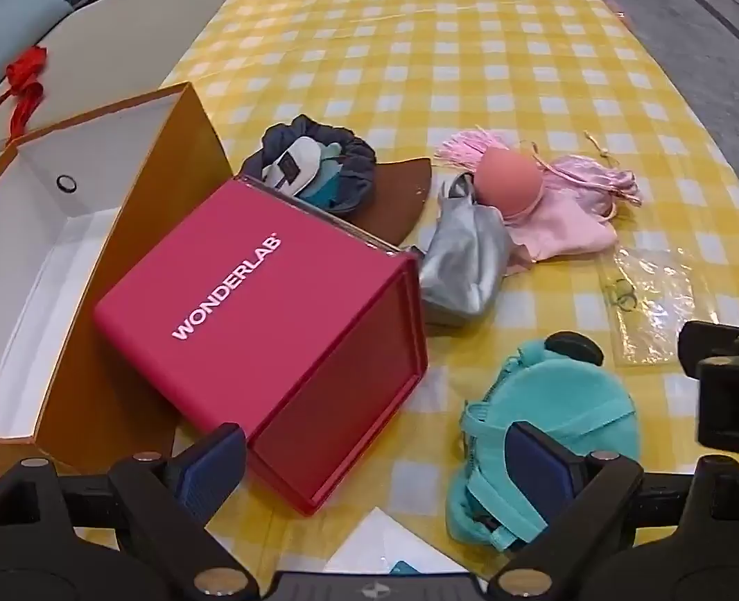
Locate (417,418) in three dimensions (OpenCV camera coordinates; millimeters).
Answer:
(29, 70, 304)

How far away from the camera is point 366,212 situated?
16.07 inches

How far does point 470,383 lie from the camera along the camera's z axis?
1.021 ft

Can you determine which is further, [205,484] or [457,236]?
[457,236]

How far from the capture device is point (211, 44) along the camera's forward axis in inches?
26.94

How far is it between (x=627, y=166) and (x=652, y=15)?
1537mm

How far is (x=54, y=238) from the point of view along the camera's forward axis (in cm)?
47.3

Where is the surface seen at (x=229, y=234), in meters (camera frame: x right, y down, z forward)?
(-0.070, -0.034, 0.254)

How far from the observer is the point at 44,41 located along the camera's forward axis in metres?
0.91

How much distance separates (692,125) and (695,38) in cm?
133.9

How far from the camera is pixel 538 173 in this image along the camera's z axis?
36.3 centimetres

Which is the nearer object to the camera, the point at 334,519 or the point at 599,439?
the point at 599,439

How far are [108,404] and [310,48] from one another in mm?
527

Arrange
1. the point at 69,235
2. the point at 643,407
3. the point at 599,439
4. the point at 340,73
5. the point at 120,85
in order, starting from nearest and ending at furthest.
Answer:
1. the point at 599,439
2. the point at 643,407
3. the point at 69,235
4. the point at 340,73
5. the point at 120,85

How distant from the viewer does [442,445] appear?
0.29m

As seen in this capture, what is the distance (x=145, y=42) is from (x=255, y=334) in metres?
0.79

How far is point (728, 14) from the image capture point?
1415mm

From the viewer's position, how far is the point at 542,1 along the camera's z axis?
631mm

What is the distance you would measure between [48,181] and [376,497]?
44.2cm

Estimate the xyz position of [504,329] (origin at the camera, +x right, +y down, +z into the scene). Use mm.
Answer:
(88, 19, 331)

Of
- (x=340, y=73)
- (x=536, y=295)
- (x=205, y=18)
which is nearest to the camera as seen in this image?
(x=536, y=295)

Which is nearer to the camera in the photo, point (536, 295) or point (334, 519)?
point (334, 519)

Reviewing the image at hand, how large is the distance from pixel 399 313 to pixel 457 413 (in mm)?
87
